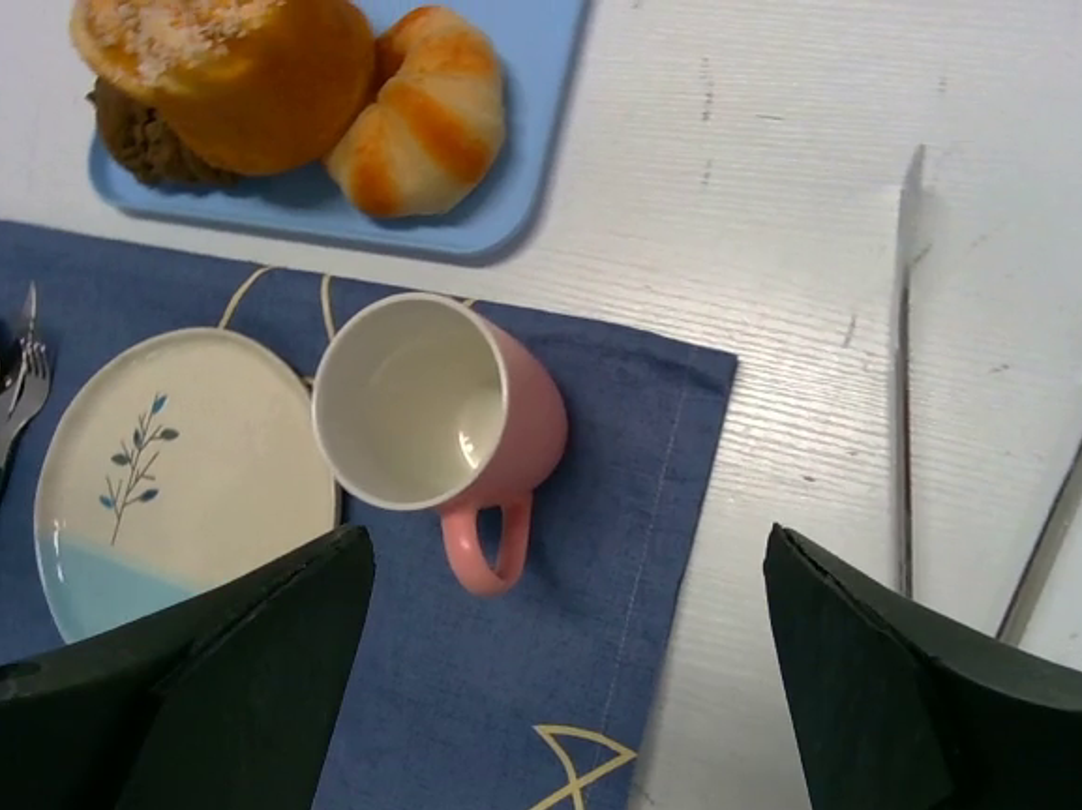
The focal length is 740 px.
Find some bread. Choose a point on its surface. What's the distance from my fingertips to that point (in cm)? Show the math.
Where the fingertips would meet: pixel (567, 543), depth ≈ 14.9 cm
Bread: pixel (424, 141), depth ≈ 34.6 cm
Forward = object depth − fingertip depth = 34.6 − 14.9 = 19.7 cm
Right of the fingertips ≈ -7.6 cm
Down from the fingertips ≈ -16.8 cm
Distance = √(forward² + right² + down²) = √(19.7² + (-7.6)² + (-16.8)²) = 27.0 cm
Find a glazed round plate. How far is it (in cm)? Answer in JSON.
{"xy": [188, 477], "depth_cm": 41.5}
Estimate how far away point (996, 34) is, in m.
0.33
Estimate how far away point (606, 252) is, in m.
0.36
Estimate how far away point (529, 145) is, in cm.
37.8
